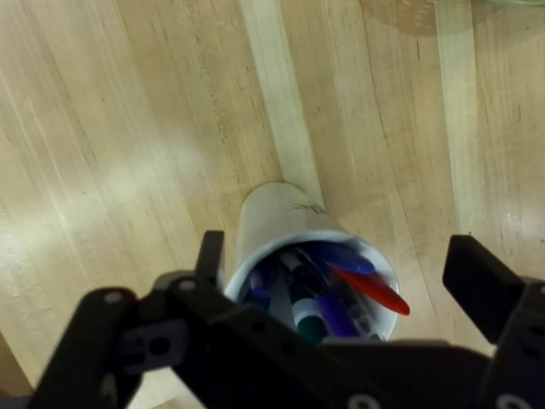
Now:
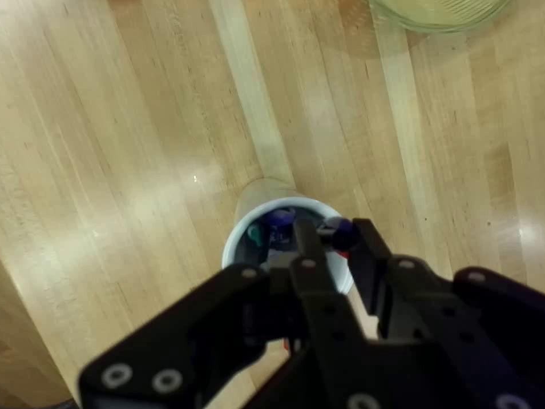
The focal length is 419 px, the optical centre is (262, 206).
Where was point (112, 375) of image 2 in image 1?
on the gripper
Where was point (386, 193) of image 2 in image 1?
[426, 202]
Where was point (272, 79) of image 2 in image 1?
[301, 55]
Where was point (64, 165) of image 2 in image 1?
[38, 151]
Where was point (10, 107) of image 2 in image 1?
out of view
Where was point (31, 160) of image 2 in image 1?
out of view
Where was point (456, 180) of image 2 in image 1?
[510, 189]
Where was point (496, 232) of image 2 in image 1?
out of view
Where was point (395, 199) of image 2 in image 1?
[436, 209]
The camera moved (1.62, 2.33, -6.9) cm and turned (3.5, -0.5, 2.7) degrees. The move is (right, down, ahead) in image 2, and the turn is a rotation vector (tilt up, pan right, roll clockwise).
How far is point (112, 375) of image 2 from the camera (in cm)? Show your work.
In image 1: it moves with the camera, so can't triangulate
Depth ≈ 8.2 cm
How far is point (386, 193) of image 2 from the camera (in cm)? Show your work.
In image 1: (426, 202)
Lens distortion: small
With the camera's turn undone = (426, 202) rotated by (-3.5, 0.5, -2.7) degrees = (431, 220)
Parallax in x = 431 - 386 = 45 px
Pixels from centre = 431 - 262 = 169 px
Depth = (focal length * move right - pixels from centre * move ahead) / parallax = (419 * 1.62 - 169 * (-6.9)) / 45 = (678.78 - (-1166.1)) / 45 = 1844.88 / 45 = 41.0 cm
